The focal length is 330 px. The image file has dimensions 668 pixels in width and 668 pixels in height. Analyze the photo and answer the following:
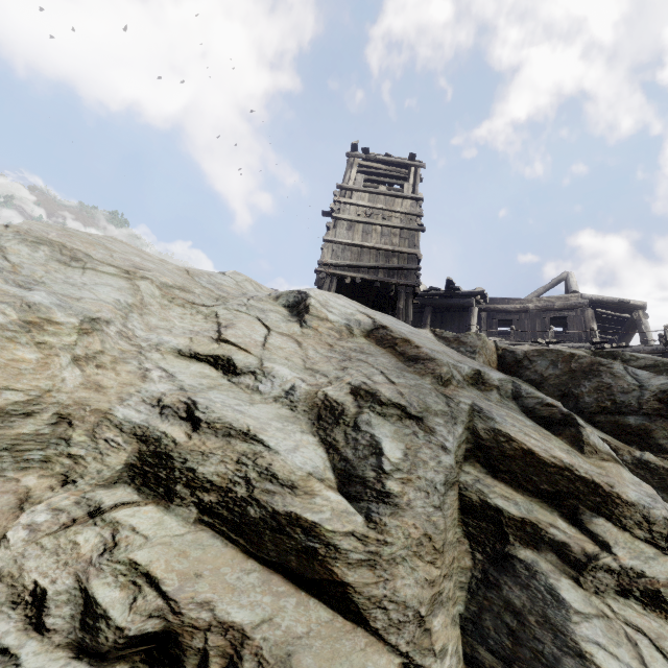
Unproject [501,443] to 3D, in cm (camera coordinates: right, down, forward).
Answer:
(161, 105, 320)

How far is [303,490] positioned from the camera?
2367 millimetres

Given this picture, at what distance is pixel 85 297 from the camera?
2.81 m

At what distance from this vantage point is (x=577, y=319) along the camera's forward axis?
16.3m

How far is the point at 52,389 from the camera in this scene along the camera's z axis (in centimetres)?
229

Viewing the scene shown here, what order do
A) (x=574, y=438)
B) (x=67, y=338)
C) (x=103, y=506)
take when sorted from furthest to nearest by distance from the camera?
(x=574, y=438) > (x=67, y=338) > (x=103, y=506)

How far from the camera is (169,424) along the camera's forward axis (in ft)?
7.99

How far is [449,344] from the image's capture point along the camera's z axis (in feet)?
20.6

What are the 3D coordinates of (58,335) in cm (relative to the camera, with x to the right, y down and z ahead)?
(-199, 1, 242)

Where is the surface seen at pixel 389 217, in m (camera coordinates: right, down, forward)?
(2.17, -4.53, 13.01)

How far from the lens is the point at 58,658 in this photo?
72.0 inches

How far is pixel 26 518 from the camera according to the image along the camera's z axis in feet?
6.76

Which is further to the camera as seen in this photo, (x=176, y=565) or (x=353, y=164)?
(x=353, y=164)

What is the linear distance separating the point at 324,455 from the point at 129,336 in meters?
1.98

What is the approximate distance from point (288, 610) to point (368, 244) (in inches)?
457

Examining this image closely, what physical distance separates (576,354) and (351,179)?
1088 cm

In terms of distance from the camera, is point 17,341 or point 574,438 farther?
point 574,438

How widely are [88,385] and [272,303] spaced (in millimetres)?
2328

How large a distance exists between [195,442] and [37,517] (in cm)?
99

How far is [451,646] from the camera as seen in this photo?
2527mm

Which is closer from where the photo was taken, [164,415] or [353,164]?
[164,415]

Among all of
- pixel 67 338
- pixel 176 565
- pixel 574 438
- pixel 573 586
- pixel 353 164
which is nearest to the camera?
pixel 176 565

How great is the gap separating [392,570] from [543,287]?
22509mm
